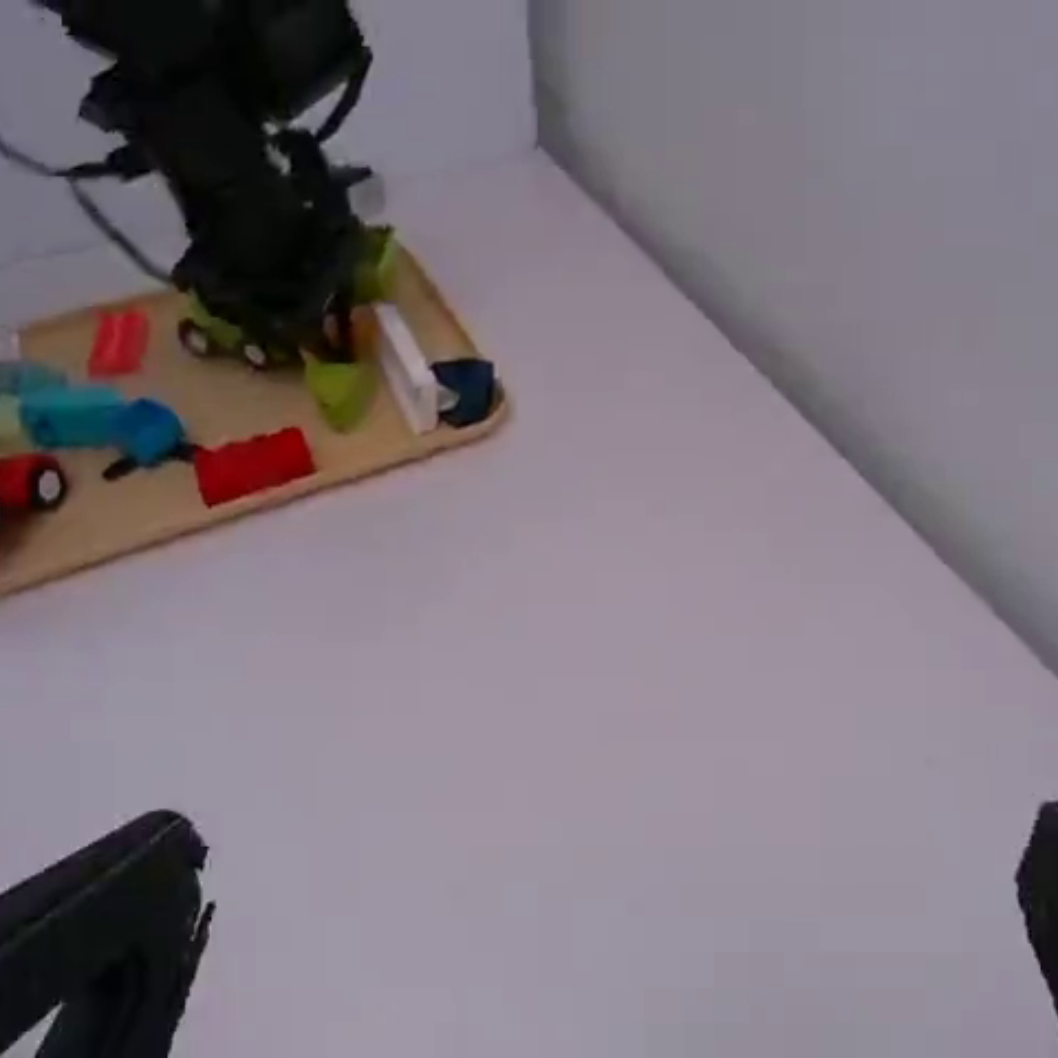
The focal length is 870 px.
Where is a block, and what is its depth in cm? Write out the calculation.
Pixel: (76, 417)
Edge pixels: (23, 419), (118, 415)
Apparent size = sqrt((118 - 23)^2 + (419 - 415)^2) = 95 px
Real size ≈ 6.1 cm
Depth = focal length * real size / apparent size = 870 * 6.1 / 95 = 55.9 cm
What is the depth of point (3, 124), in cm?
65.6
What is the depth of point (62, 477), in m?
0.511
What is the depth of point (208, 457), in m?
0.503
